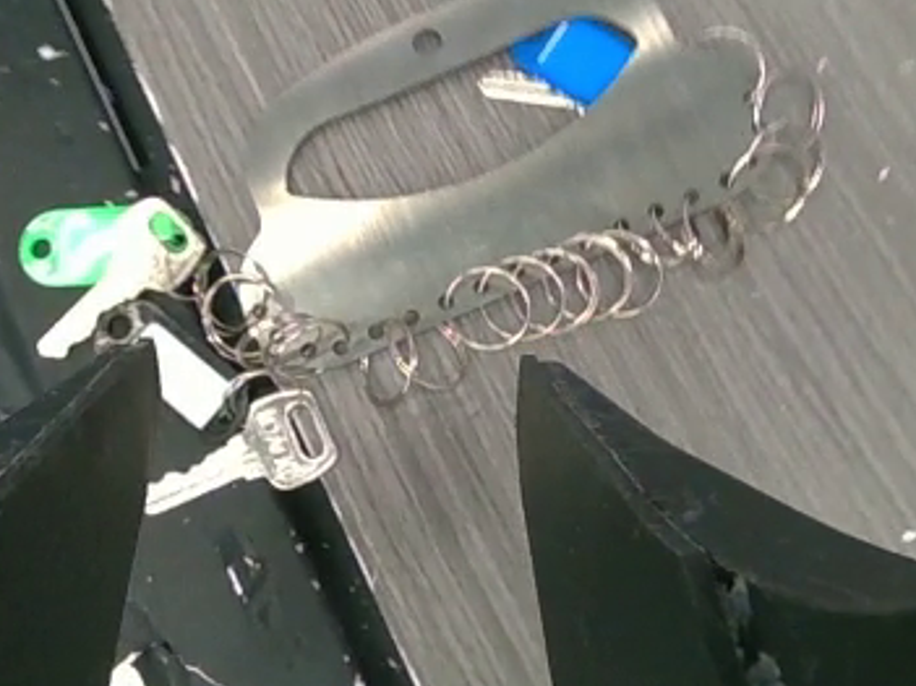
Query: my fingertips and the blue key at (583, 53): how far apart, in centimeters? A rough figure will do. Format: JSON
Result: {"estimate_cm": 17}
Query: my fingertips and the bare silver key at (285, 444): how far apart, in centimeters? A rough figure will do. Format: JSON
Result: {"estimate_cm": 12}
